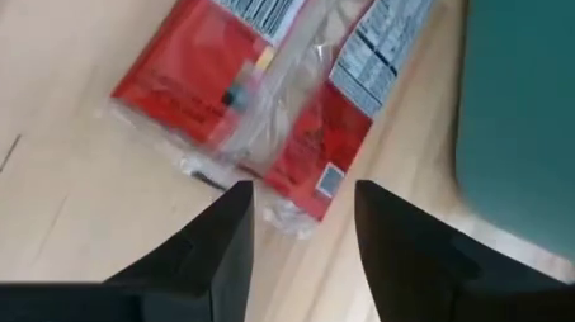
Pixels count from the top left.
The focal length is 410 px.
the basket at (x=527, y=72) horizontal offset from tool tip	right 10.1 cm
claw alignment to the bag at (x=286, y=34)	left 0.5 cm, up 3.2 cm
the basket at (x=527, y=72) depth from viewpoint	17.7 cm
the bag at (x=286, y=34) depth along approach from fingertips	7.0 cm
